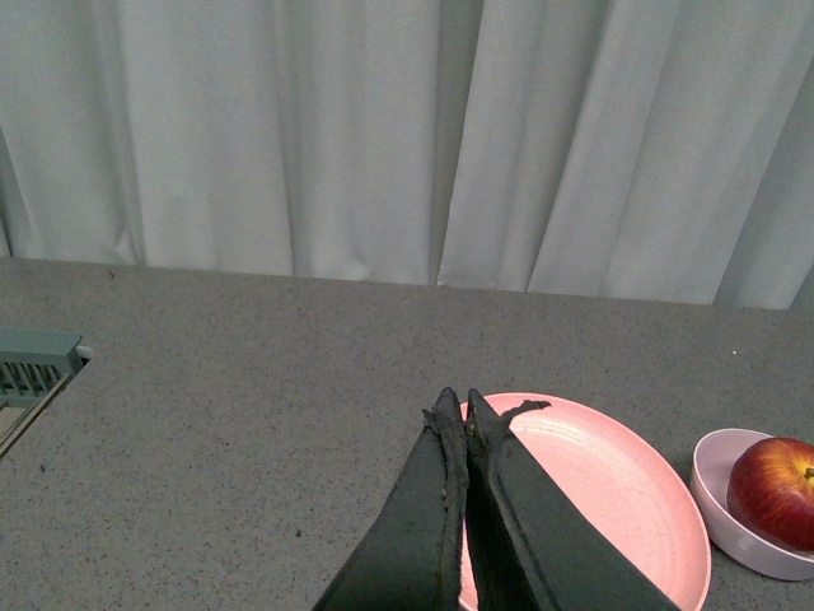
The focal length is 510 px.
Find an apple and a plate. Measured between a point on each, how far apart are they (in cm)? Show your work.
Apple: at (770, 493), depth: about 36.7 cm
Plate: at (612, 474), depth: about 43.6 cm
Difference across the image: about 8.8 cm
Depth difference = 43.6 - 36.7 = 6.9 cm
Distance = sqrt(difference across the image^2 + depth difference^2) = sqrt(8.8^2 + 6.9^2) = 11.2 cm
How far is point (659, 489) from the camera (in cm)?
41.3
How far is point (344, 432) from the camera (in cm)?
46.6
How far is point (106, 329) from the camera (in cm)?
57.4
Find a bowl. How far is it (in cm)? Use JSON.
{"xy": [719, 448], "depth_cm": 43.8}
